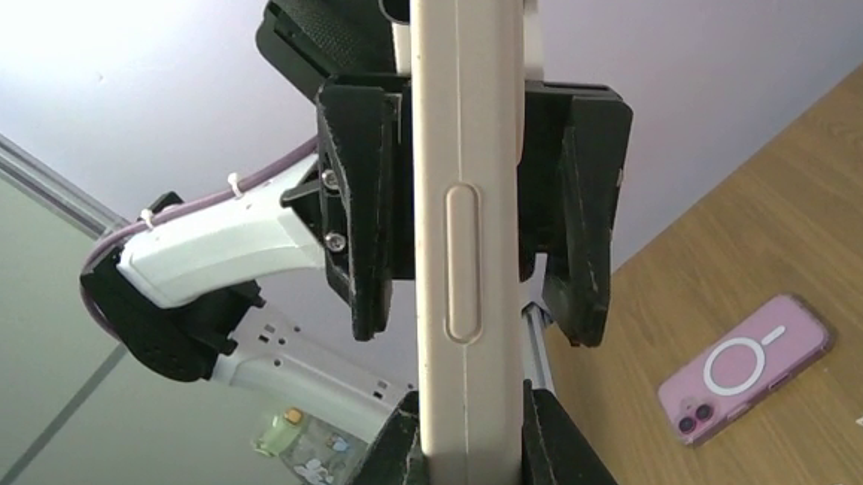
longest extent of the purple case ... 149 mm
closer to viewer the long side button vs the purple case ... the long side button
